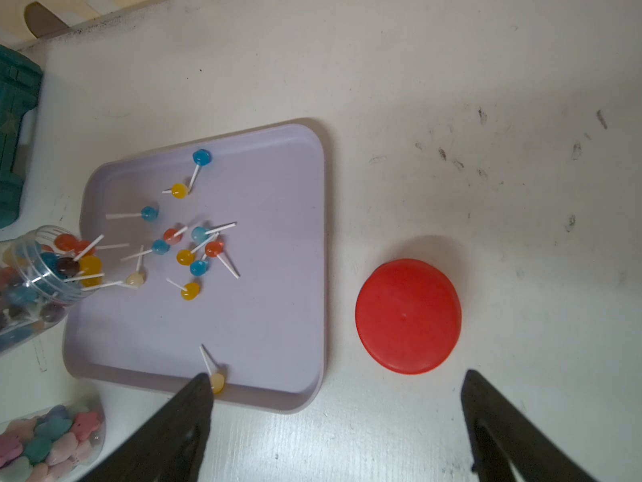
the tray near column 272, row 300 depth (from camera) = 236 mm
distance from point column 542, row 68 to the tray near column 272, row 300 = 263 mm
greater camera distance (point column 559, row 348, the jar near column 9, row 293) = The jar near column 9, row 293
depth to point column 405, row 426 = 189 mm
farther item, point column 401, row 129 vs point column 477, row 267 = Point column 401, row 129
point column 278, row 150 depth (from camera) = 253 mm
